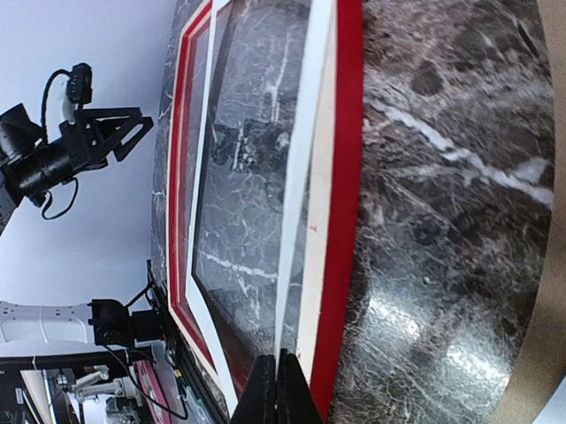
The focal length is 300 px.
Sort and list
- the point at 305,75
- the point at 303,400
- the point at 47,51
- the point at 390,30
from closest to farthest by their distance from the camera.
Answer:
the point at 303,400
the point at 390,30
the point at 305,75
the point at 47,51

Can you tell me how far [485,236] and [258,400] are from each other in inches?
3.75

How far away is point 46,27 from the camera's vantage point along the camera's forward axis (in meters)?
0.441

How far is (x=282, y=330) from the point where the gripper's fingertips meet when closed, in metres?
0.114

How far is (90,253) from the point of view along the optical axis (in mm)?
630

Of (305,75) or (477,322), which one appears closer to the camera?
(477,322)

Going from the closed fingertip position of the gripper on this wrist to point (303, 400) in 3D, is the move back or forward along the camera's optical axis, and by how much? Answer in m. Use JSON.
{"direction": "back", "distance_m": 0.030}

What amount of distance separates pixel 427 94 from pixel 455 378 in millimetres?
122

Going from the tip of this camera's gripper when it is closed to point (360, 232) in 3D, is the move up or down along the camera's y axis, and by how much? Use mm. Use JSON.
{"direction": "up", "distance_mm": 42}

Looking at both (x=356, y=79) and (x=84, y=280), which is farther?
(x=84, y=280)

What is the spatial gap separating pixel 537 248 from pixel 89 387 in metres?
1.569

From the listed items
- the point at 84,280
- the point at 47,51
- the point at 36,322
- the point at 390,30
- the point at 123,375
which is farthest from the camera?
the point at 123,375

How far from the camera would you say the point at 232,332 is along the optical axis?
283 mm

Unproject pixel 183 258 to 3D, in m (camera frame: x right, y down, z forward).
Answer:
(-0.128, 0.064, 0.408)

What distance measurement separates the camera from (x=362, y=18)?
13.7cm

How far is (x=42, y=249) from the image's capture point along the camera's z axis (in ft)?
1.843

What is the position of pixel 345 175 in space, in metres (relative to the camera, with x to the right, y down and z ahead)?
(0.034, -0.018, 0.142)

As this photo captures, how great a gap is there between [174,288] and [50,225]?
392mm

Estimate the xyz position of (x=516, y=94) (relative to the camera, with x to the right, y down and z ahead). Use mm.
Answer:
(87, -43, 80)

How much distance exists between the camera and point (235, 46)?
0.889ft

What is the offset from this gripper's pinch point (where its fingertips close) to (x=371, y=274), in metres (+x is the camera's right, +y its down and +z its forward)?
(0.048, -0.022, 0.049)

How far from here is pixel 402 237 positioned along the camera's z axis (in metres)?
0.128

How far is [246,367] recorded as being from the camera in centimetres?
25.7

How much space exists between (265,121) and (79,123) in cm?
22.3

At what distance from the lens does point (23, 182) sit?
0.991 ft

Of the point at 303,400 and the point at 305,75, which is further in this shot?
the point at 305,75

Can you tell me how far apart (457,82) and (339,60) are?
58 millimetres
